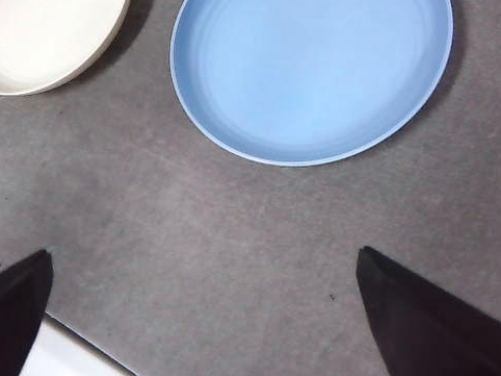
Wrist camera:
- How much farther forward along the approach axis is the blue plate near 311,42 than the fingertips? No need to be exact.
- 26 cm.
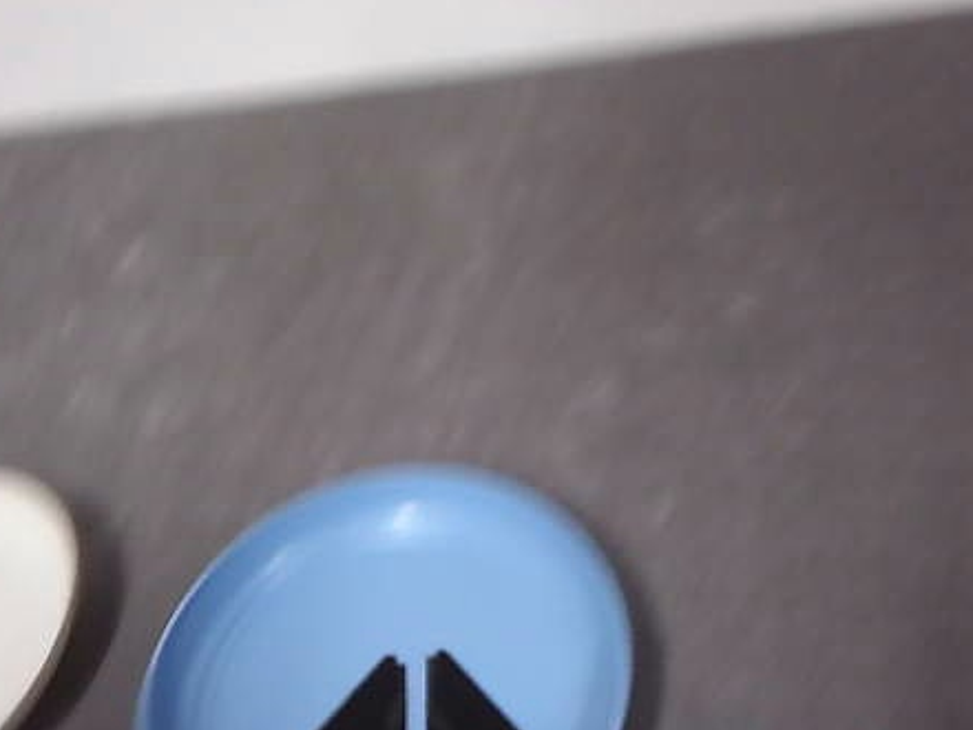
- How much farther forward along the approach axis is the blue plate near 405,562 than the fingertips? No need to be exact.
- 30 cm.
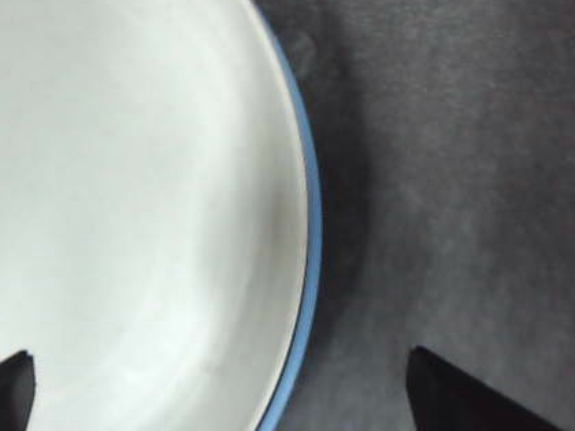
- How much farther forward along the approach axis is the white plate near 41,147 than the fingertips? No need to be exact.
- 9 cm.
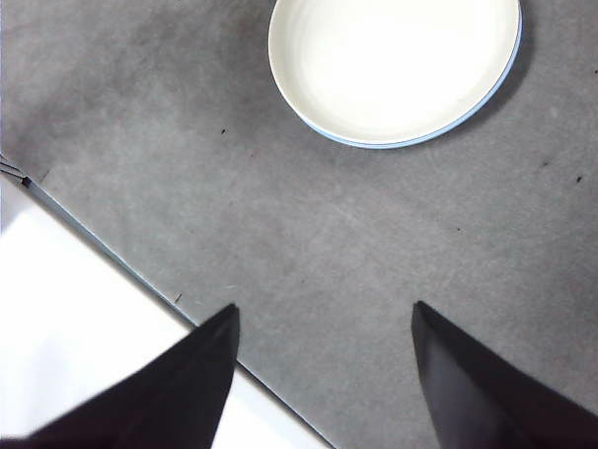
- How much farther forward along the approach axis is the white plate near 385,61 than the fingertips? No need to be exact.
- 30 cm.
